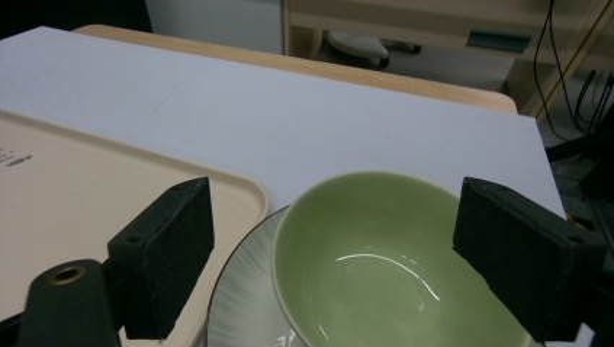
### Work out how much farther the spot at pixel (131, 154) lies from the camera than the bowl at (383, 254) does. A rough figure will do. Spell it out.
ninety millimetres

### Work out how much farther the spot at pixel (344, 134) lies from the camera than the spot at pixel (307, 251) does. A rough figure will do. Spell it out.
one hundred fifty-five millimetres

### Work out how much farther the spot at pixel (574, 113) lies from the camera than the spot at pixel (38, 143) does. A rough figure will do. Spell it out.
eight hundred eighty-seven millimetres

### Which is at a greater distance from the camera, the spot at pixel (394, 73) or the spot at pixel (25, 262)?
the spot at pixel (394, 73)

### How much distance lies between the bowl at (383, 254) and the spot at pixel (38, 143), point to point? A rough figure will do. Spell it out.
three hundred fifty-two millimetres

